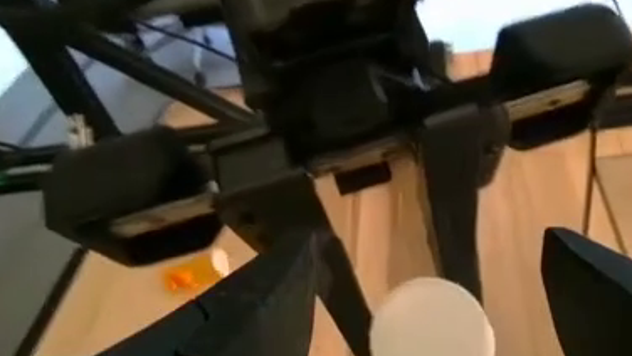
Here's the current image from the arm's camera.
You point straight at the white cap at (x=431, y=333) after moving 0.1 cm left and 2.0 cm down.
